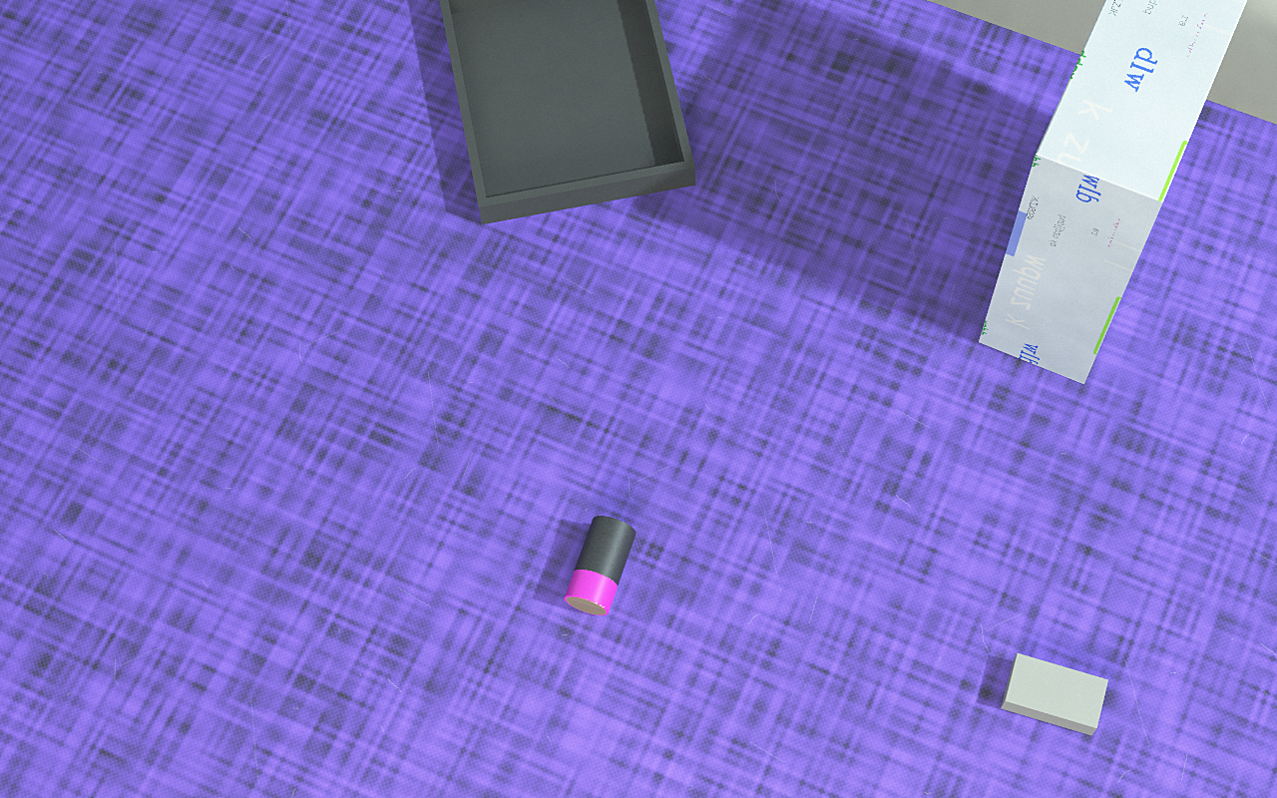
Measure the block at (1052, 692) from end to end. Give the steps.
Real size ≈ 5.1 cm
Opposite edges: (1008, 680), (1101, 707)
Apparent size = √((1101 − 1008)² + (707 − 680)²) = 97 px
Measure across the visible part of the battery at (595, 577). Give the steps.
Real size ≈ 5.4 cm
Opposite edges: (584, 610), (616, 519)
Apparent size = √((616 − 584)² + (610 − 519)²) = 96 px
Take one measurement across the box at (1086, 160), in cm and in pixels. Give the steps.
Real size ≈ 6.5 cm
Opposite edges: (1041, 141), (1166, 193)
Apparent size = √((1166 − 1041)² + (193 − 141)²) = 135 px
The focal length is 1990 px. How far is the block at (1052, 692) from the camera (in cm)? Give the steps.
Distance = focal length × real size / apparent size = 1990 × 5.1 / 97 = 104.6 cm
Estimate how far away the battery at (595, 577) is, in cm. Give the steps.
Distance = focal length × real size / apparent size = 1990 × 5.4 / 96 = 111.9 cm
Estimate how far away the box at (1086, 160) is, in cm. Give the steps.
Distance = focal length × real size / apparent size = 1990 × 6.5 / 135 = 95.8 cm
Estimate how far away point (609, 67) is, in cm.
126.2
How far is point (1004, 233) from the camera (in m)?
1.21
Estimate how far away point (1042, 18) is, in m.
1.44
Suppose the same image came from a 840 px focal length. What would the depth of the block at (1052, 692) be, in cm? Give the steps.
Distance = focal length × real size / apparent size = 840 × 5.1 / 97 = 44.2 cm
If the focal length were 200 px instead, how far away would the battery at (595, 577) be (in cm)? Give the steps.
Distance = focal length × real size / apparent size = 200 × 5.4 / 96 = 11.2 cm
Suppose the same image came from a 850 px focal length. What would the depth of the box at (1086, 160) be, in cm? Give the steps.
Distance = focal length × real size / apparent size = 850 × 6.5 / 135 = 40.9 cm
